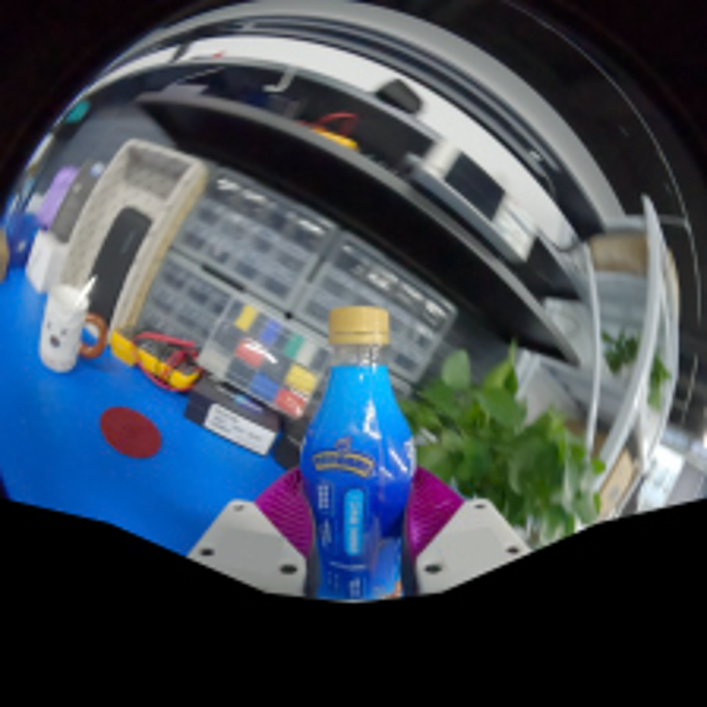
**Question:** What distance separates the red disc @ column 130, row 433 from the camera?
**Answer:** approx. 23.2cm

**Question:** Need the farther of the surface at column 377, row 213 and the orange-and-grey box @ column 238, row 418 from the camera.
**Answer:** the surface at column 377, row 213

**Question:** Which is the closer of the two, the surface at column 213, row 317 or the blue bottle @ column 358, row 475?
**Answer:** the blue bottle @ column 358, row 475

